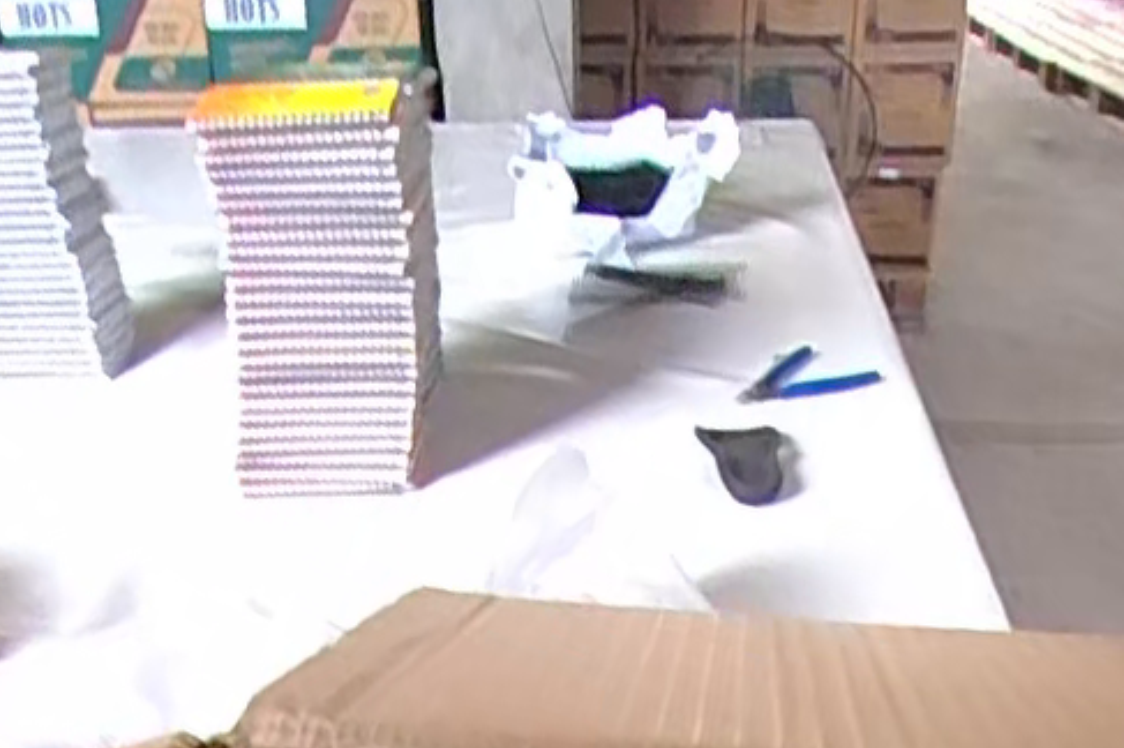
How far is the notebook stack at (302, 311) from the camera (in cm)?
99.6
